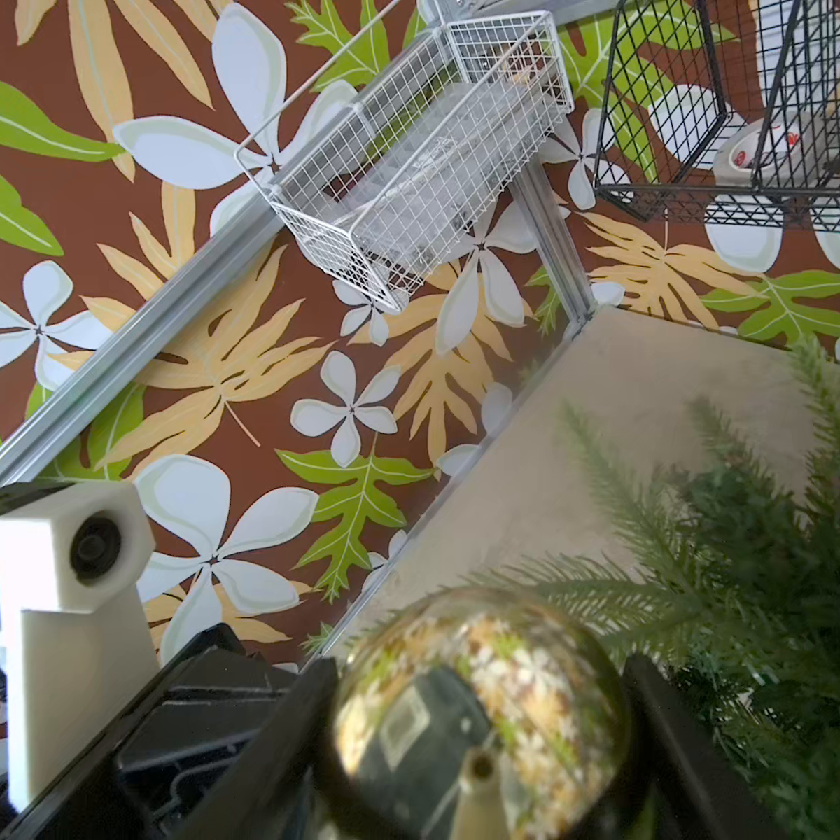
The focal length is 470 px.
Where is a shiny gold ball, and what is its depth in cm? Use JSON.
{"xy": [482, 672], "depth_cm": 6.8}
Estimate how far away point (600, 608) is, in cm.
14.6
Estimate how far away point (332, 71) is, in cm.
46.9
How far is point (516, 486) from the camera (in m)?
0.633
